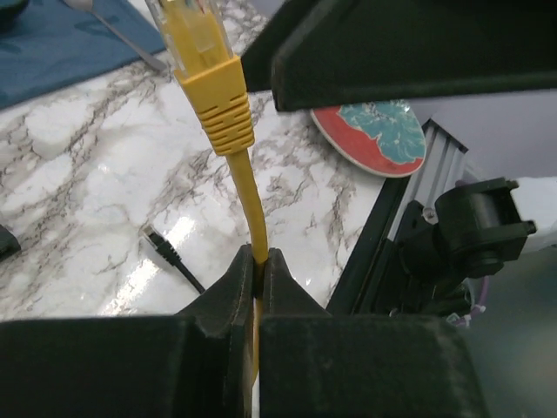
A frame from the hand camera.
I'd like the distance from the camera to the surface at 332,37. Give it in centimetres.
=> 7.3cm.
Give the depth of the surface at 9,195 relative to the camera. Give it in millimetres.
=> 286mm.
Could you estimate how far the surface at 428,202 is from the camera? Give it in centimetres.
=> 51.9cm.
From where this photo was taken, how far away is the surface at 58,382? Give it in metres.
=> 0.030m.
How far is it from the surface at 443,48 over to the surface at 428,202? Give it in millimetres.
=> 480mm.
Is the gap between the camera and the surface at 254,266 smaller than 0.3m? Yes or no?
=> Yes.
